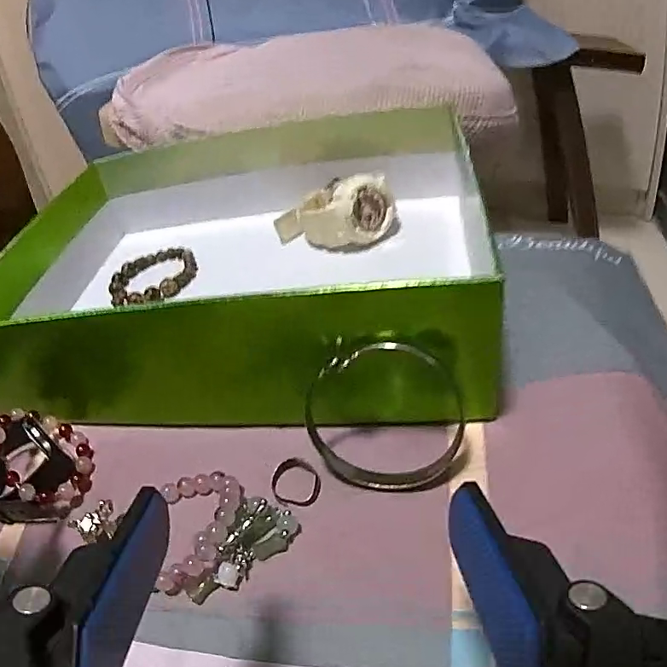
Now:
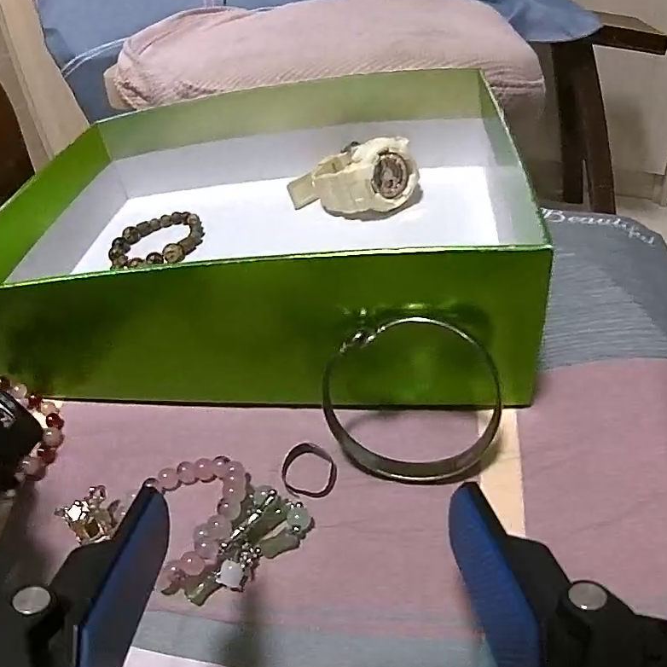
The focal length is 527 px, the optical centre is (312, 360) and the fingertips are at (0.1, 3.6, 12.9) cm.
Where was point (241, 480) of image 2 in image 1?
[235, 492]
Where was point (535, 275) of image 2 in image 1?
[491, 304]
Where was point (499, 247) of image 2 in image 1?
[456, 281]
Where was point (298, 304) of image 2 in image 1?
[281, 335]
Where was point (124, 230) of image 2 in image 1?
[123, 266]
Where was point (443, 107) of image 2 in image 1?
[419, 142]
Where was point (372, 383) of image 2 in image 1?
[350, 403]
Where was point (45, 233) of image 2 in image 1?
[49, 269]
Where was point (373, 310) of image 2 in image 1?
[348, 338]
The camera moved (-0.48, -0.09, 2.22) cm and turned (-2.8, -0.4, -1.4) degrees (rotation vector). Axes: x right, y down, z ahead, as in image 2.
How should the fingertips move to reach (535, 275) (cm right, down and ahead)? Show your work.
In image 1: (491, 304)
Lens distortion: too large to triangulate
Depth by eye ≈ 14.6 cm
Right of the camera ≈ 6.6 cm
Down from the camera ≈ -2.5 cm
From the fingertips = (right, down, depth) - fingertips = (6.6, -2.5, 14.6) - (0.1, 3.6, 12.9) = (6.5, -6.1, 1.7) cm
Would closing now pinch that exact spot? no
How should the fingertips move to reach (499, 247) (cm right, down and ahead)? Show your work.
In image 1: (456, 281)
Lens distortion: too large to triangulate
Depth by eye ≈ 14.3 cm
Right of the camera ≈ 5.4 cm
Down from the camera ≈ -3.2 cm
From the fingertips = (right, down, depth) - fingertips = (5.4, -3.2, 14.3) - (0.1, 3.6, 12.9) = (5.3, -6.8, 1.4) cm
Would closing now pinch that exact spot? no
